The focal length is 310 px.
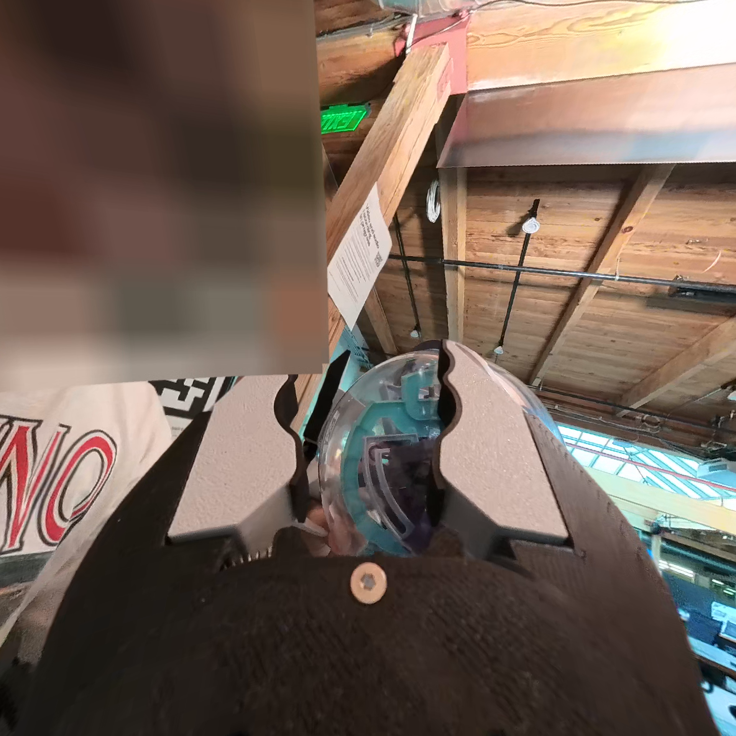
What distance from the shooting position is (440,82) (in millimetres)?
1417

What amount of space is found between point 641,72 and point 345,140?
2037 mm

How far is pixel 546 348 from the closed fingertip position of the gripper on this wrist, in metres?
4.83

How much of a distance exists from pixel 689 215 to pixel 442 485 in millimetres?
3313

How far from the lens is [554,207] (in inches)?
98.47

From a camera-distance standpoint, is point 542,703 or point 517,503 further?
point 517,503

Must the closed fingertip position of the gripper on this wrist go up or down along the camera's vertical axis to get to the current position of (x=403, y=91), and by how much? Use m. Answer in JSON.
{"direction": "up", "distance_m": 1.182}

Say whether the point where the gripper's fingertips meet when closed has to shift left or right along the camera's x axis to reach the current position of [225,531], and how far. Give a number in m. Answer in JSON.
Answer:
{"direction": "left", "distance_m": 0.028}

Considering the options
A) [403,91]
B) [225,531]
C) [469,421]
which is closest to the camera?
[225,531]

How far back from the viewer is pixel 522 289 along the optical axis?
346.3cm

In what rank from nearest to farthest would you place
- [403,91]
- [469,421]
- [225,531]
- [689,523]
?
[225,531] → [469,421] → [403,91] → [689,523]

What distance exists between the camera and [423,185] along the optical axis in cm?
275.1

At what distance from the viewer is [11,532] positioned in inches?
9.30

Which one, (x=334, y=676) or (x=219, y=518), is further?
(x=219, y=518)

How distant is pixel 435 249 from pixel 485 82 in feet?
6.23

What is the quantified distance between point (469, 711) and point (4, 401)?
35.2cm

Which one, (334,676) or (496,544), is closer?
(334,676)

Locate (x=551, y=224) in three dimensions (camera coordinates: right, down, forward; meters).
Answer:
(1.578, -1.229, 2.651)

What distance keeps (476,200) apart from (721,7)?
1.66m

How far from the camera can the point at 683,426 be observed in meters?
4.55

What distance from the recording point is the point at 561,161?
1.20 meters

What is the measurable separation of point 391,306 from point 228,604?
16.036ft

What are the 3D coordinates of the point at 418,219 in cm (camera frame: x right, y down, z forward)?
(50.1, -149.2, 309.3)

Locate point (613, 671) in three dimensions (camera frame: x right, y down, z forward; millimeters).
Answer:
(33, 40, 41)

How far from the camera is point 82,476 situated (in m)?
0.29

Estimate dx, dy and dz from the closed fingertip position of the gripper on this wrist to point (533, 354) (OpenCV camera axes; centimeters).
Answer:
(243.8, -18.6, 438.9)

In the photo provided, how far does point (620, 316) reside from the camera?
328.2cm
